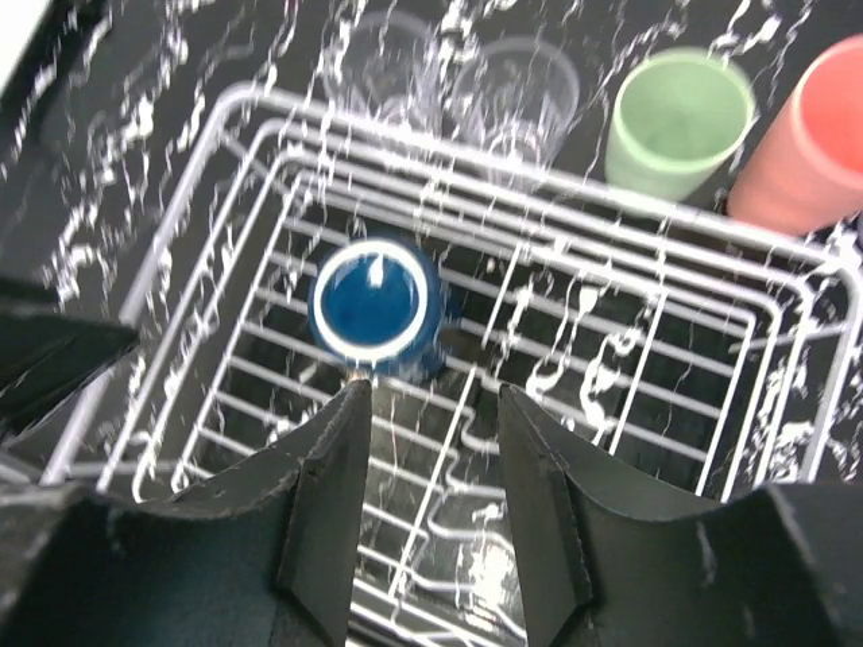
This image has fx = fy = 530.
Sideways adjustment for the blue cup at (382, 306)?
left by 30 mm
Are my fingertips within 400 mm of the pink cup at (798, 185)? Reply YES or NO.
YES
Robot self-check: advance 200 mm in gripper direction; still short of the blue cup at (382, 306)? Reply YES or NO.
NO
